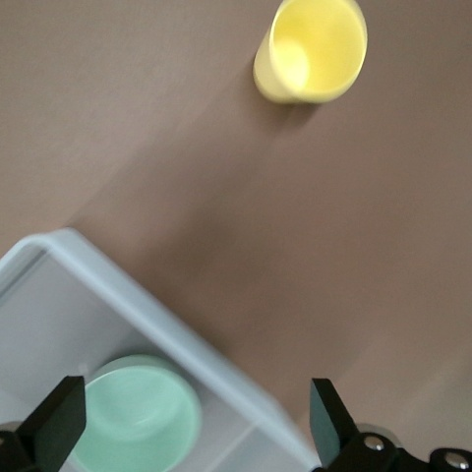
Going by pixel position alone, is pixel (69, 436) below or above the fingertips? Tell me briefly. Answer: In the 2D image, pixel (69, 436) is below the fingertips.
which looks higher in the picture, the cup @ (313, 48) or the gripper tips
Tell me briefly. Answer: In the picture, the cup @ (313, 48) appears higher than the gripper tips.
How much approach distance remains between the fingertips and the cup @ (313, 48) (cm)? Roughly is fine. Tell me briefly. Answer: 20 cm in the pointing direction.
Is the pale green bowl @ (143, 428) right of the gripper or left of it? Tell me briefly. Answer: Going by the photo, left.
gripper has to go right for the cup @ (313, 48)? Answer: Yes
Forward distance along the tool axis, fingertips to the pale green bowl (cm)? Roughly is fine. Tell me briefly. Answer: About 22 cm along the axis.
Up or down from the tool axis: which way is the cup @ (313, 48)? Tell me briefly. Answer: It's up.
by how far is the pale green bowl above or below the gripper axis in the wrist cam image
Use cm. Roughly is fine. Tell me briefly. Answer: Roughly 16 cm down.
